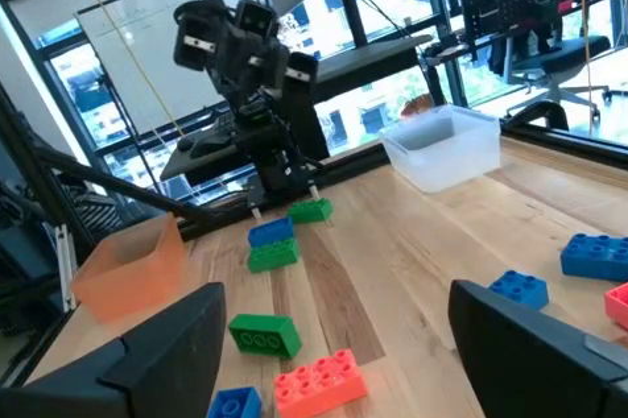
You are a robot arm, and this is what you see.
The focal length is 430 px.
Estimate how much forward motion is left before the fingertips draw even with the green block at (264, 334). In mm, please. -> About 228 mm.
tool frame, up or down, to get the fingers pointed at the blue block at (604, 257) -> Down.
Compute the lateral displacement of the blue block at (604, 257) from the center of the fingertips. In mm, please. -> 222 mm right.
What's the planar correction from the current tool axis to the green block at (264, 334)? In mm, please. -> 43 mm left; 169 mm down.
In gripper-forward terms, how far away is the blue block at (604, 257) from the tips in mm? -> About 200 mm.
